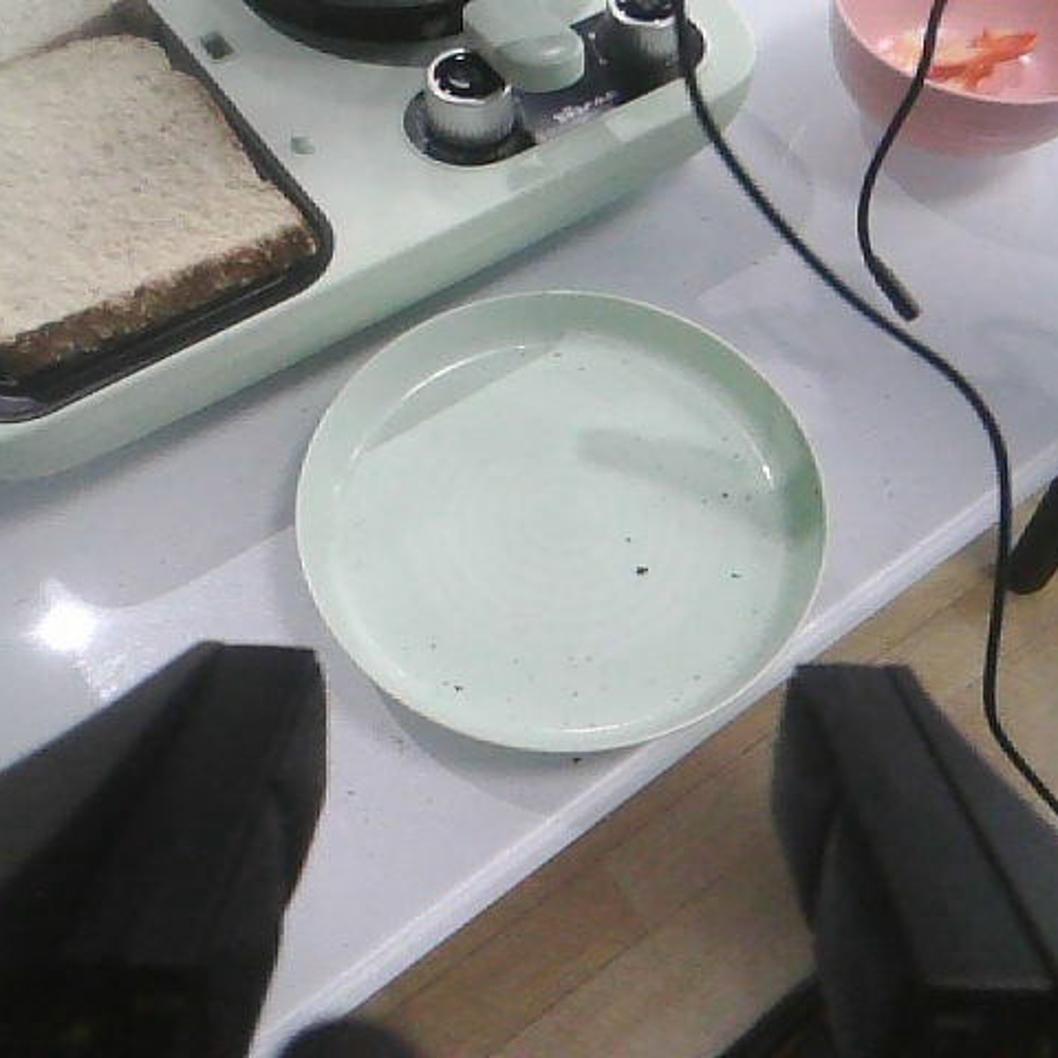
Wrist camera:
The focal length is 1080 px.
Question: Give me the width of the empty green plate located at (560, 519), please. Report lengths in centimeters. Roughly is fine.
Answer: 18 cm

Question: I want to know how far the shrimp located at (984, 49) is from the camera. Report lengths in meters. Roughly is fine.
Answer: 0.50 m

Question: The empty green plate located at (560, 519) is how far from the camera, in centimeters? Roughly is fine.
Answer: 39 cm

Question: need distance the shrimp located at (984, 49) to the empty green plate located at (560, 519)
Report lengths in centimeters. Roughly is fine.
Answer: 31 cm

